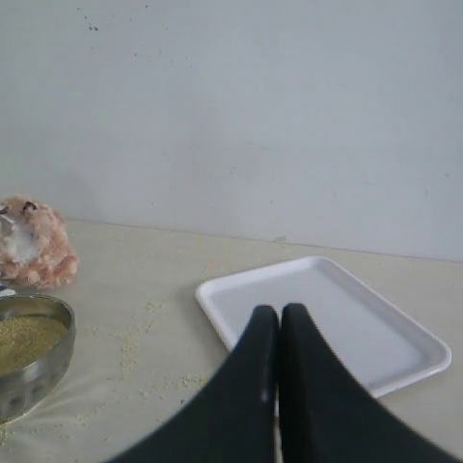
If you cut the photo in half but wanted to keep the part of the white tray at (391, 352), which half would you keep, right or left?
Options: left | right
right
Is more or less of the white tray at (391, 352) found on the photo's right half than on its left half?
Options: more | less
more
